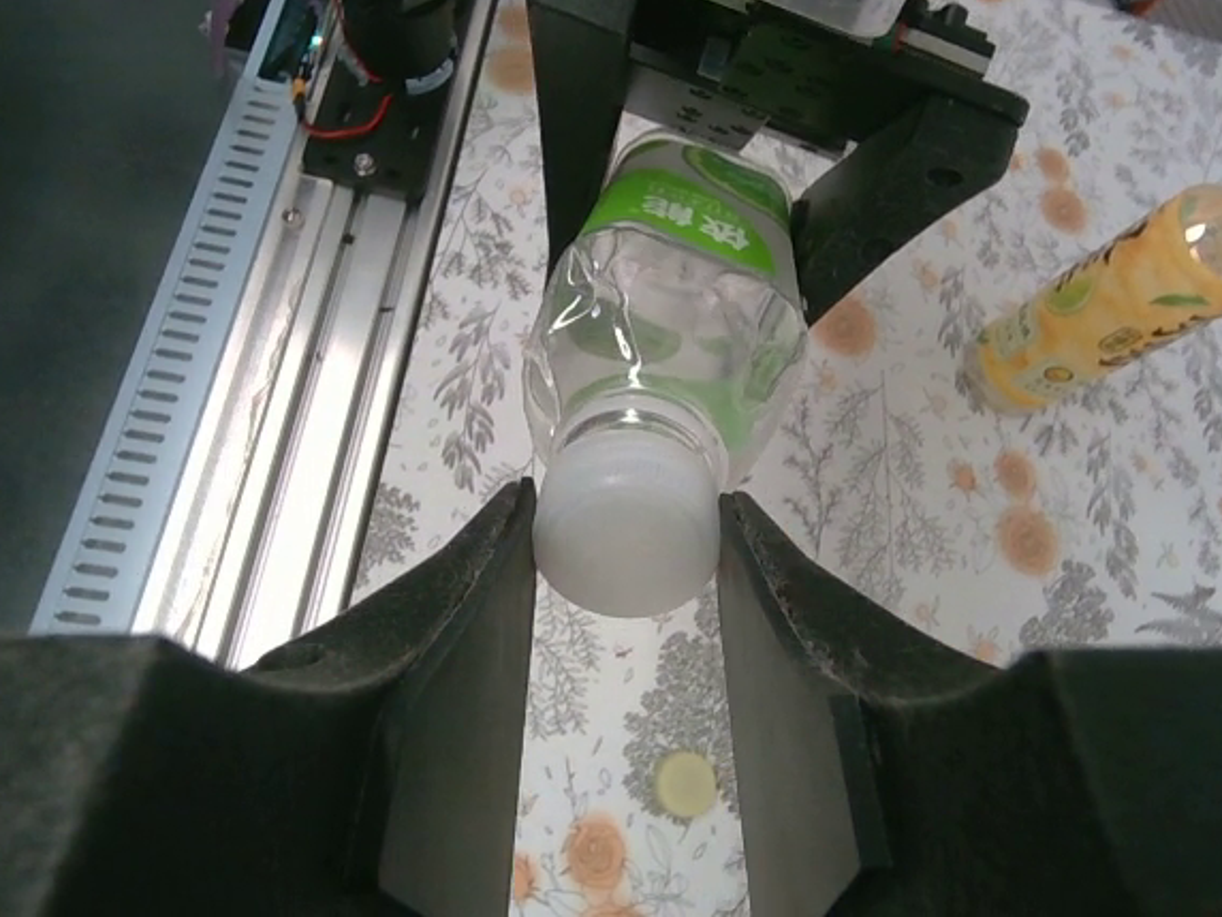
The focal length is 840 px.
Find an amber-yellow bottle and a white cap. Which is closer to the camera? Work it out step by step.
Amber-yellow bottle: pixel (1205, 253), depth ≈ 38.3 cm
White cap: pixel (627, 520), depth ≈ 13.5 cm
Depths: 13.5 < 38.3
Answer: white cap
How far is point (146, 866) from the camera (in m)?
0.036
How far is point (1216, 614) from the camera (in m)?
0.520
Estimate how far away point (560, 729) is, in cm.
40.8
